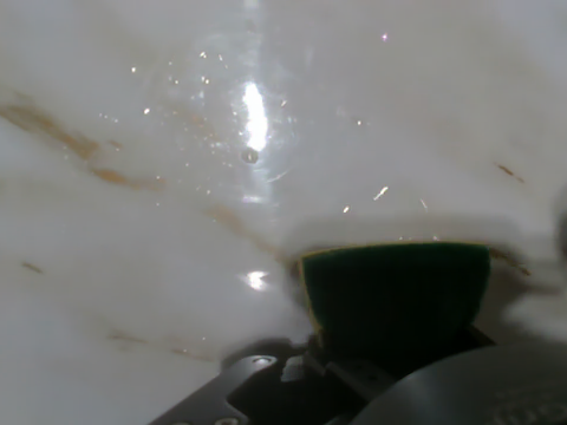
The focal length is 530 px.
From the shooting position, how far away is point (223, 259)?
0.22m

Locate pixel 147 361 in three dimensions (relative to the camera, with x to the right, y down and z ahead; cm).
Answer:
(-5.5, 6.0, 21.9)

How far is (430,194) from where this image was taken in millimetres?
217

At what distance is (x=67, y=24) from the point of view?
0.701 feet

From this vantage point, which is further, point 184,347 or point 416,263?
point 184,347

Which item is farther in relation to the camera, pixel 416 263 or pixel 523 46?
pixel 523 46

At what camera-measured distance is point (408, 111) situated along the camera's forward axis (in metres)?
0.22

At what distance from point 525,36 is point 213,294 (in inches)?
6.50

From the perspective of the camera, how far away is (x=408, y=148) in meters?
0.22

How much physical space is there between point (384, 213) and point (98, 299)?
0.12 m

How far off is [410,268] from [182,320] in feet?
0.33

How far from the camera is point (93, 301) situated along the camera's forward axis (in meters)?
0.22

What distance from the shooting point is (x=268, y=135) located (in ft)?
0.71

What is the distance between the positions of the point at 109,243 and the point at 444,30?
0.16m

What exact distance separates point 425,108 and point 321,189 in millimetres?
54

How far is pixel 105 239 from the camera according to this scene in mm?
217

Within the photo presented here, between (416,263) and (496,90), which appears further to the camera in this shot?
(496,90)

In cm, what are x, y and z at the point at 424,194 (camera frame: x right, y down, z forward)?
(5.8, -0.8, 21.7)

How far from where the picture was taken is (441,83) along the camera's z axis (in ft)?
0.71

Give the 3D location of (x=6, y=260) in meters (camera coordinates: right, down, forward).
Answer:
(-0.109, 0.019, 0.217)

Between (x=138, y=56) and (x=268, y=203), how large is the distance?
7.7 centimetres
